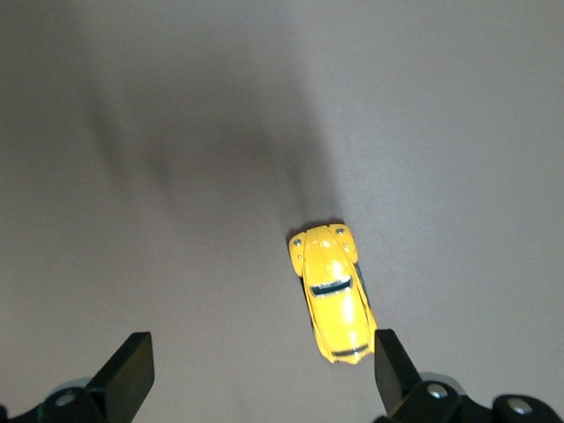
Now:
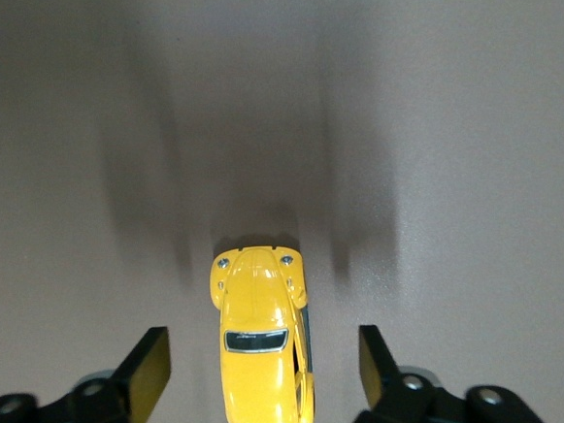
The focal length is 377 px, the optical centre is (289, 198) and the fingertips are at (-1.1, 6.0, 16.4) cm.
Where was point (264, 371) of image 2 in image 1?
[342, 305]
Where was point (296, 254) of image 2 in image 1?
[345, 226]
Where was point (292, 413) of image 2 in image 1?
[366, 331]
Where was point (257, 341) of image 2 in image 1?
[332, 288]
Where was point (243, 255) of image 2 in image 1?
[309, 235]
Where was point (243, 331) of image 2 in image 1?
[321, 283]
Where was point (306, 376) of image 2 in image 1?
[368, 308]
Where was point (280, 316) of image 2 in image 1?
[343, 269]
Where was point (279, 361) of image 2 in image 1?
[350, 297]
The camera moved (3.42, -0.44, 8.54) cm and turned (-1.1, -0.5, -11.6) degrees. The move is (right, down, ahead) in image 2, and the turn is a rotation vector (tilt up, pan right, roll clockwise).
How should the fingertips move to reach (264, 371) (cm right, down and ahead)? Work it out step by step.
Match in image 1: (342, 305)
Lens distortion: small
Without the rotation = (342, 305) rotated by (1.1, 0.5, 11.6) degrees = (323, 306)
Shift in y = 306 − 371 = -65 px
Pixels from centre = 306 − 198 = 108 px
Depth = (focal length × move down − pixels from centre × move ahead) ÷ shift = (377 × (-0.44) − 108 × 8.54) ÷ (-65) = (-165.88 − 922.32) ÷ (-65) = -1088.2 ÷ (-65) = 16.7 cm
Right of the camera = (x − centre x) × depth ÷ focal length = (264 − 289) × 16.7 ÷ 377 = -1.1 cm
Down from the camera = (y − centre y) × depth ÷ focal length = (371 − 198) × 16.7 ÷ 377 = 7.7 cm
From the fingertips = (right, down, depth) − fingertips = (-1.1, 7.7, 16.7) − (-1.1, 6.0, 16.4) = (0.0, 1.7, 0.3) cm
Between the fingers? no
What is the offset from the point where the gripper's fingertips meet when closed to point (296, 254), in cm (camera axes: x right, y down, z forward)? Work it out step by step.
Match in image 1: (345, 226)
Lens distortion: small
Without the rotation = (345, 226) rotated by (1.1, 0.5, 11.6) degrees = (342, 230)
Shift in x = 342 − 296 = 46 px
Pixels from centre = 342 − 289 = 53 px
Depth = (focal length × move right − pixels from centre × move ahead) ÷ shift = (377 × 3.42 − 53 × 8.54) ÷ 46 = (1289.34 − 452.62) ÷ 46 = 836.72 ÷ 46 = 18.2 cm
Right of the camera = (x − centre x) × depth ÷ focal length = (296 − 289) × 18.2 ÷ 377 = 0.3 cm
Down from the camera = (y − centre y) × depth ÷ focal length = (254 − 198) × 18.2 ÷ 377 = 2.7 cm
From the fingertips = (right, down, depth) − fingertips = (0.3, 2.7, 18.2) − (-1.1, 6.0, 16.4) = (1.4, -3.3, 1.8) cm
Between the fingers? no
